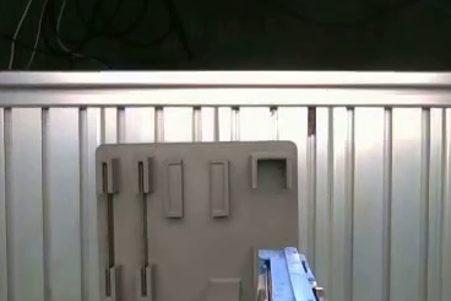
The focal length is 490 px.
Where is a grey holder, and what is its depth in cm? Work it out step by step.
Pixel: (188, 213)
Endpoints: (100, 251), (287, 246)
Apparent size = sqrt((287 - 100)**2 + (251 - 246)**2) = 187 px
Physical size ~ 19.0 cm
Distance from the camera = focal length * physical size / apparent size = 490 * 19.0 / 187 = 49.8 cm
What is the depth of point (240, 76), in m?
0.502
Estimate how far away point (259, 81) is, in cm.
50.2
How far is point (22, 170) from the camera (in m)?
0.505
